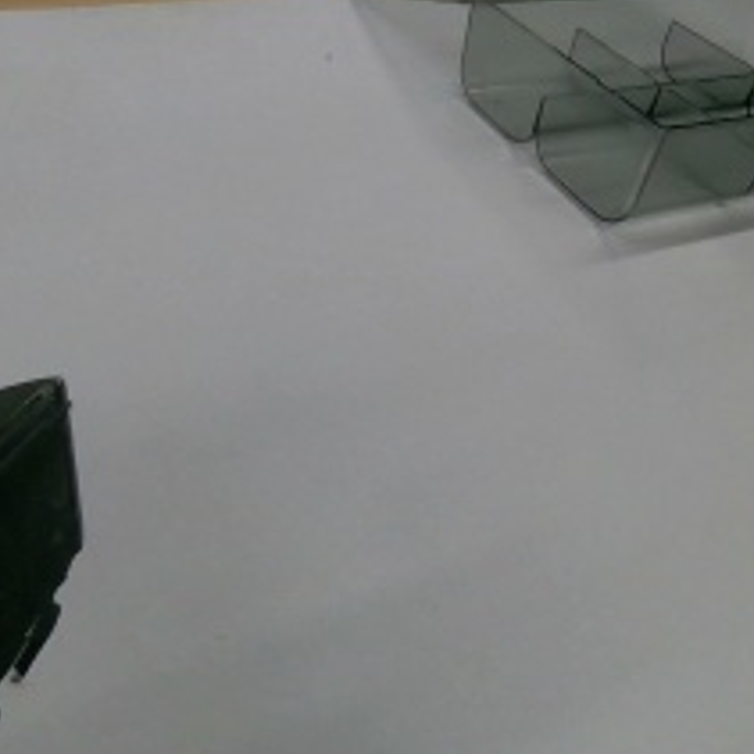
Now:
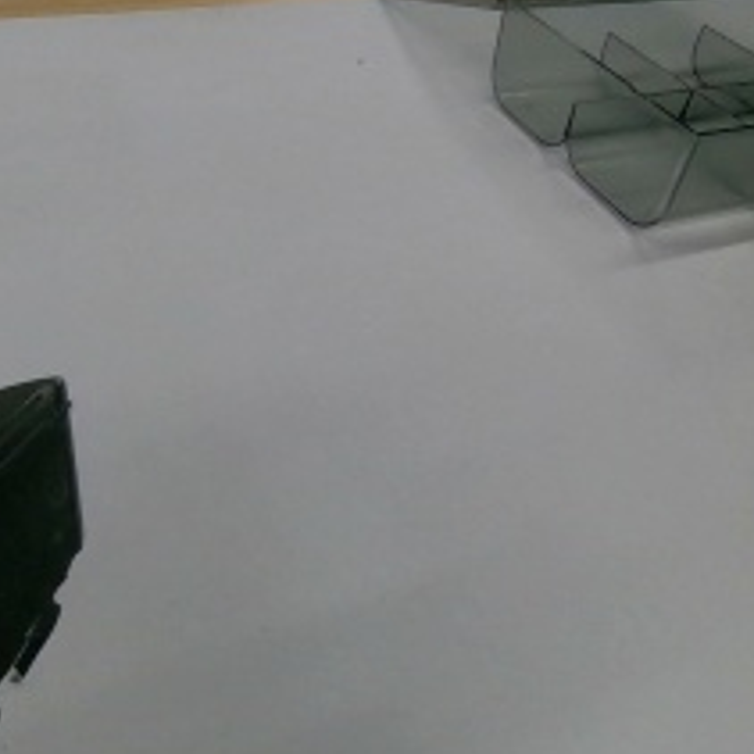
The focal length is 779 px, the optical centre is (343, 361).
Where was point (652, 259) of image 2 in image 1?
[621, 255]
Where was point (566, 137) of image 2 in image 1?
[535, 133]
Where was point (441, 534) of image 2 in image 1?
[408, 536]
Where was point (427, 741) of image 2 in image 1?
[392, 749]
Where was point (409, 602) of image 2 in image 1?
[374, 606]
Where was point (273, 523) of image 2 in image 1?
[236, 528]
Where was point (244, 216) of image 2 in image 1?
[210, 214]
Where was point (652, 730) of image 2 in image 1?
[620, 733]
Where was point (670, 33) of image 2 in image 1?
[639, 29]
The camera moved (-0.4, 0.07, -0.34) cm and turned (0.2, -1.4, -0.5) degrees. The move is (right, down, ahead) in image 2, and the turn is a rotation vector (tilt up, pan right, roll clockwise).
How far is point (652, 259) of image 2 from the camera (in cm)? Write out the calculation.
Same point in image 1: (621, 255)
Lens distortion: small
Corrected for the turn = (621, 255) rotated by (-0.2, 1.4, 0.5) degrees = (643, 259)
Disparity in x = 643 − 652 = -9 px, too small to triangulate
Estimated depth ≈ 27.7 cm
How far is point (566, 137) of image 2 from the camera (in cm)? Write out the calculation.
Same point in image 1: (535, 133)
Lens distortion: small
Corrected for the turn = (535, 133) rotated by (-0.2, 1.4, 0.5) degrees = (557, 136)
Disparity in x = 557 − 566 = -9 px, too small to triangulate
Estimated depth ≈ 31.6 cm
